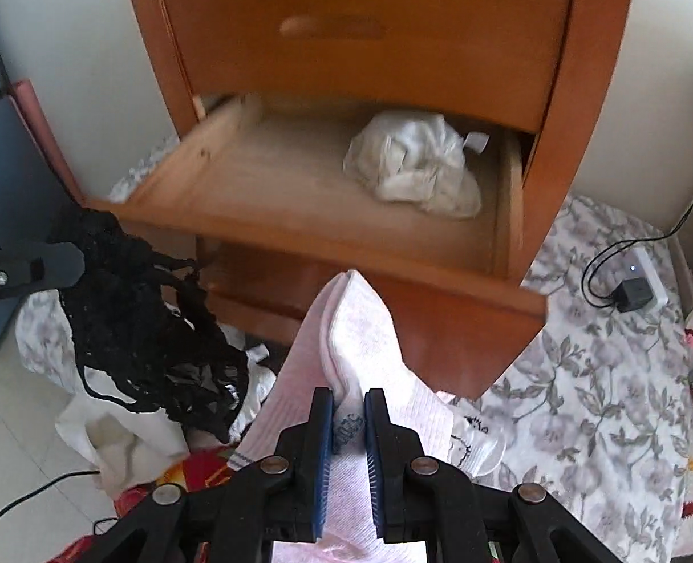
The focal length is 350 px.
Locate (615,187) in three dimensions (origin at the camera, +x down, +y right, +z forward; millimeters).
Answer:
(-209, 567, 561)

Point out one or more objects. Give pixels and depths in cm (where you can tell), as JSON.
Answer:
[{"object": "pale pink garment", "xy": [361, 337]}, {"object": "wooden nightstand", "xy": [372, 17], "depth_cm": 23.2}, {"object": "grey-flowered sheet", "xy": [589, 360], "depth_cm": 40.8}, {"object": "charger", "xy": [635, 294], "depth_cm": 42.1}]

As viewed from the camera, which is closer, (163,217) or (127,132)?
(163,217)

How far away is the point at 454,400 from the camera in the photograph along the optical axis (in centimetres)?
39.4

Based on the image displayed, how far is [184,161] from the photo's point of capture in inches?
14.04

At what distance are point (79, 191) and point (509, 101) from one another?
1.857 metres

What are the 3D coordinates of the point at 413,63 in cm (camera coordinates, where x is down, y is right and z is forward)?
(-18.9, 5.8, 25.6)

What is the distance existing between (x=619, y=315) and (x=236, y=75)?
0.635 meters

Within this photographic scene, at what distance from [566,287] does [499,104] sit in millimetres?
349

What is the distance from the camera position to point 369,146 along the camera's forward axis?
1.139 ft

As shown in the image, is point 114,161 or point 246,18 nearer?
point 246,18

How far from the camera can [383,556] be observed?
0.335ft

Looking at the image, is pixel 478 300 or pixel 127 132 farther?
pixel 127 132

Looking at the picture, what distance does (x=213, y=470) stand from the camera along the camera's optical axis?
0.788ft

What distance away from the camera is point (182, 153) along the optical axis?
35.0cm

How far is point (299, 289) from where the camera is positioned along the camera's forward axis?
232mm

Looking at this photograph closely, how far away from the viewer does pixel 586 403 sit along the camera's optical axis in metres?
0.374

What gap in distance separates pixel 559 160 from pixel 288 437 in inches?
12.61
